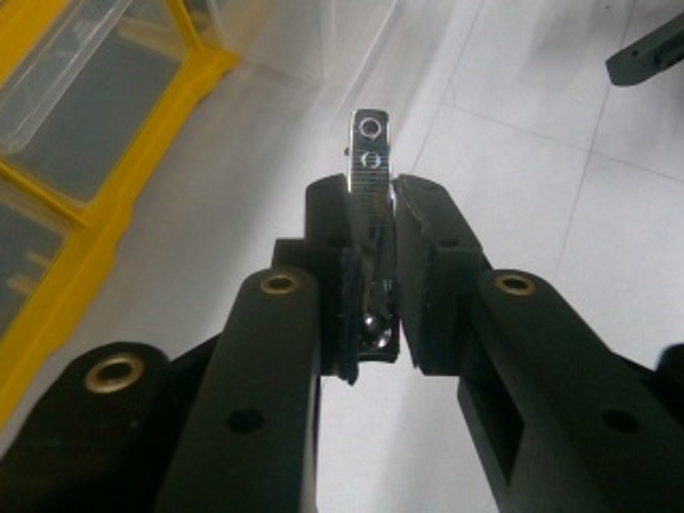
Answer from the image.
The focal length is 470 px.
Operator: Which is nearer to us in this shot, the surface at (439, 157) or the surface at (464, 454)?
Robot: The surface at (464, 454) is nearer.
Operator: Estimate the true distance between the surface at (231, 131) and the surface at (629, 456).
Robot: I'd say 10.8 inches.
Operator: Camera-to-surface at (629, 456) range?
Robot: Depth: 1.9 inches.
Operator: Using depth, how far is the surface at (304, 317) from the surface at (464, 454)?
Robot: 7.2 inches or so.
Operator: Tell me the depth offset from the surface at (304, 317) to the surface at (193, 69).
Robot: Roughly 7.8 inches.
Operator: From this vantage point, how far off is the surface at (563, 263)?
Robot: It's about 9.9 inches away.
